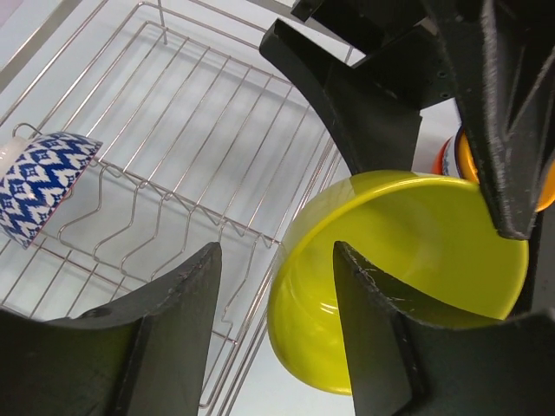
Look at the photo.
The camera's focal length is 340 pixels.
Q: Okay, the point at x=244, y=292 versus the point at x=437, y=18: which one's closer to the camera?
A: the point at x=437, y=18
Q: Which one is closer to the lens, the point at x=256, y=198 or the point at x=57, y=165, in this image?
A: the point at x=57, y=165
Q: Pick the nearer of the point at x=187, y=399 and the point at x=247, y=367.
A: the point at x=187, y=399
